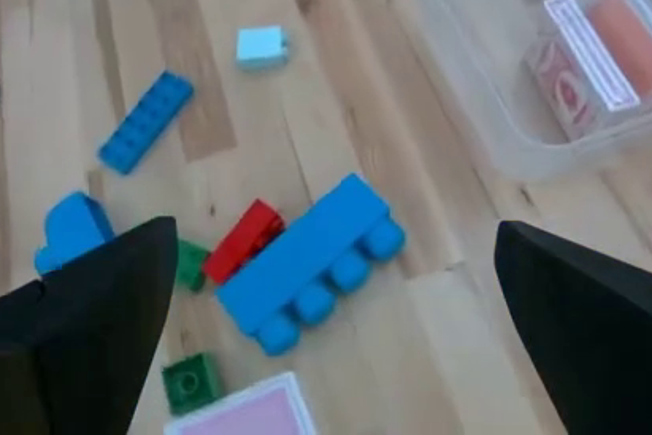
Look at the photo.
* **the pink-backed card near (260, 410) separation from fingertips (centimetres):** 26.3
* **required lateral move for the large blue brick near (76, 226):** left
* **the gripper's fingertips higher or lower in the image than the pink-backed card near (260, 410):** higher
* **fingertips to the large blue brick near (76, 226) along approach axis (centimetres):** 24.8
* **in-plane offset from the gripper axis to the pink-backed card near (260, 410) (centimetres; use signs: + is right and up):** -2.9, -21.2
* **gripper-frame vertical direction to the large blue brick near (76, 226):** down
